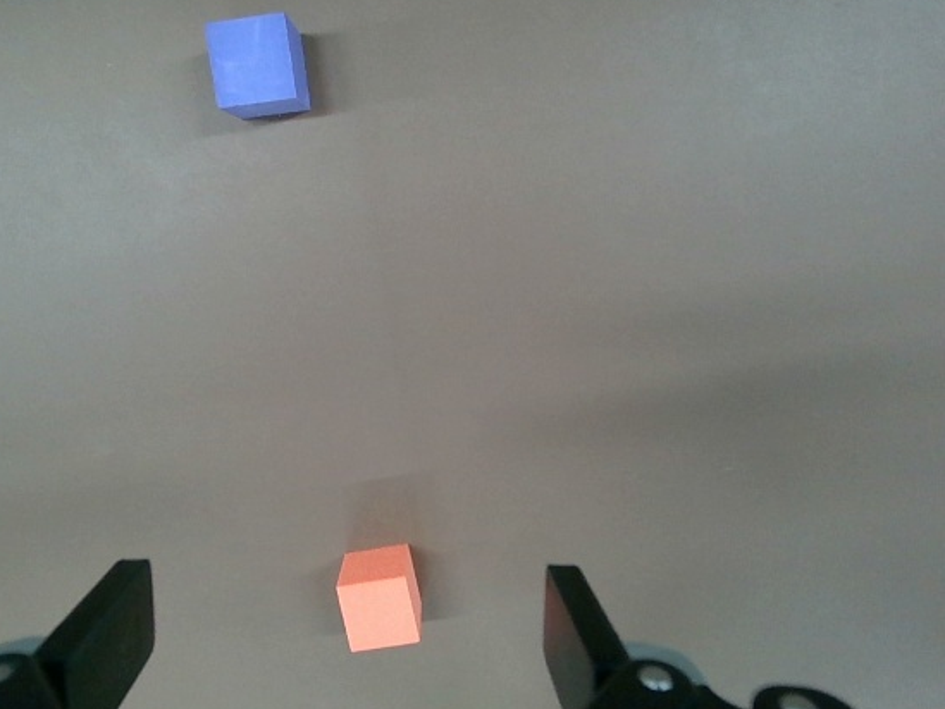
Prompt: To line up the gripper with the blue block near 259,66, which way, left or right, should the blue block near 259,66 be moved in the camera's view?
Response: right

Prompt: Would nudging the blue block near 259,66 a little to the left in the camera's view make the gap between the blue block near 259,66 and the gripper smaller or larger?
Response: larger

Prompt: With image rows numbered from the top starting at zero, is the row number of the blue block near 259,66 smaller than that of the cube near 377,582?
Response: yes

